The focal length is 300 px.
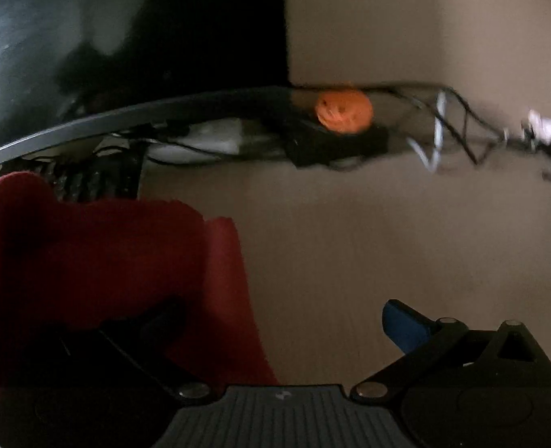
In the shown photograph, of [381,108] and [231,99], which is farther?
[381,108]

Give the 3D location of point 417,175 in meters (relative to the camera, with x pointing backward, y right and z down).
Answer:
(-0.273, 0.141, -0.049)

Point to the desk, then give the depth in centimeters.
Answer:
[381,249], 20.6 centimeters

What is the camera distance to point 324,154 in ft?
0.97

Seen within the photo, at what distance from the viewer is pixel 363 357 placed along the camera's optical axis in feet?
0.49

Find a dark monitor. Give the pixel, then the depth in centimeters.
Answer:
(118,38), 16.3 centimeters

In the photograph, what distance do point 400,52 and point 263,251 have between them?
0.885 ft

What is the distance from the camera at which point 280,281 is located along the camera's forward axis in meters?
0.19

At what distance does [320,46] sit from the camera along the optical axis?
27.9cm

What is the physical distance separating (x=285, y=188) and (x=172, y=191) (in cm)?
10.5

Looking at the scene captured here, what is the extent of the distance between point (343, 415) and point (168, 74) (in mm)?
219

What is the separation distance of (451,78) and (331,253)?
281 millimetres

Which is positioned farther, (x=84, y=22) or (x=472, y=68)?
(x=472, y=68)

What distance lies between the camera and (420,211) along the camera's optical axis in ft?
0.77

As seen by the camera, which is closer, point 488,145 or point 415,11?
point 415,11

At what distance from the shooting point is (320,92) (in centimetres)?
28.3

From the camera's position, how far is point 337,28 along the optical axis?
0.27m

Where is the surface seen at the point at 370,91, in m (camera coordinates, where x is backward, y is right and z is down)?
(-0.279, 0.097, -0.138)

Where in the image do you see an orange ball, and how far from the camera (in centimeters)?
(344, 110), 27.5 centimeters

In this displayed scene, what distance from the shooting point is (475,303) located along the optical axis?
165 mm
